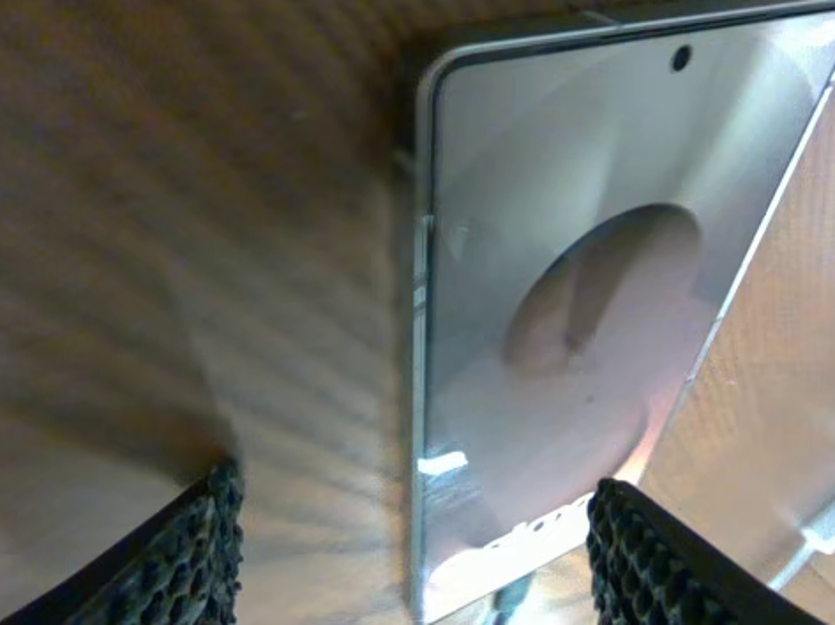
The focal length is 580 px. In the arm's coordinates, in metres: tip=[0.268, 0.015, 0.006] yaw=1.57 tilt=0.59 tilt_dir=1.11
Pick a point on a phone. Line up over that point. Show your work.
Phone: at (609, 124)
Going straight down, the gripper lands at: (370, 424)
Error right in the picture ≈ 0.037 m
Error up in the picture ≈ 0.055 m
Picture right, in the arm's axes = (cos(yaw), sin(yaw)) = (cos(1.57), sin(1.57)) = (0.001, 1.000)
Picture up, in the arm's axes = (-sin(yaw), cos(yaw)) = (-1.000, 0.001)
Move = error right · picture right + error up · picture up = 0.037 · (0.001, 1.000) + 0.055 · (-1.000, 0.001) = (-0.055, 0.037) m
New position = tip + move = (0.268, 0.015) + (-0.055, 0.037) = (0.213, 0.052) m
Distance to move = √((-0.055)² + 0.037²) = 0.066 m
Lined up before the move (within 0.02 m)? 0.066 ≥ 0.02, so no
